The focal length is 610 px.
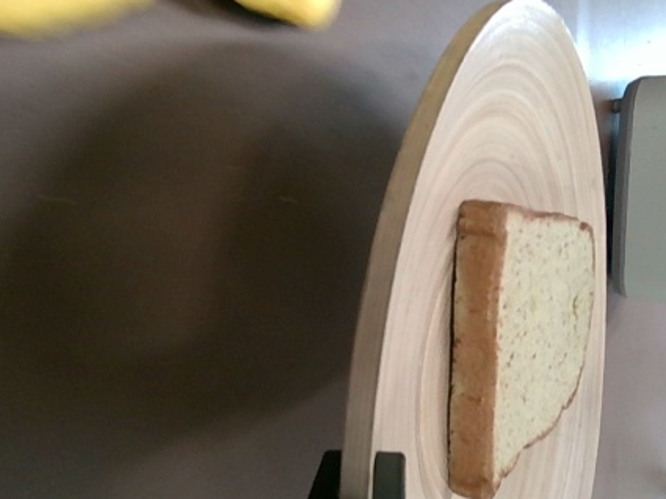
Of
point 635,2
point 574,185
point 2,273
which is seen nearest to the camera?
point 2,273

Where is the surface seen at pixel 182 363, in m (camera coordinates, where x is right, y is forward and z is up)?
(-0.054, 0.225, -0.041)

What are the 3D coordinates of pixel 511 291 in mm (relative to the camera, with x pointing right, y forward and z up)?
(66, 220, -15)

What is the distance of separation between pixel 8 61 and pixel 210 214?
0.079 metres

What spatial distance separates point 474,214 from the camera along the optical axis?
0.215 metres

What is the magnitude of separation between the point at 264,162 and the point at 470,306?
10.0 centimetres

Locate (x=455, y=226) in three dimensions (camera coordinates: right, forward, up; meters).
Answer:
(0.045, 0.218, 0.008)

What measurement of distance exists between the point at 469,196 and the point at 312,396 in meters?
0.122

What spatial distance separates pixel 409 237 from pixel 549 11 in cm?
13.5

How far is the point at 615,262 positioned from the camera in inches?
25.33

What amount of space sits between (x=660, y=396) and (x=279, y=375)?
0.999m

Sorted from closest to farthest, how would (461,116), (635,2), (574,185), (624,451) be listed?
(461,116)
(574,185)
(635,2)
(624,451)

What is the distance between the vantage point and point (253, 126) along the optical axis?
24.3 cm

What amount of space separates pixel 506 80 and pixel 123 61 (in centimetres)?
13.2

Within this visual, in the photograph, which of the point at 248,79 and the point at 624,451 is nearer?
the point at 248,79

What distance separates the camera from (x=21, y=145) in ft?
0.587

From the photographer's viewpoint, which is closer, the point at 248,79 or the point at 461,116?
the point at 461,116

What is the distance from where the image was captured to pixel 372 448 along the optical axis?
13.1 centimetres

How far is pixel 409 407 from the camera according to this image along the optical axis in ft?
0.660

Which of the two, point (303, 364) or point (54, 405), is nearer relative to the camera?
point (54, 405)

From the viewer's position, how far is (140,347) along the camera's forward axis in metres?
0.211

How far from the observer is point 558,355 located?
0.266 metres

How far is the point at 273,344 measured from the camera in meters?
0.260
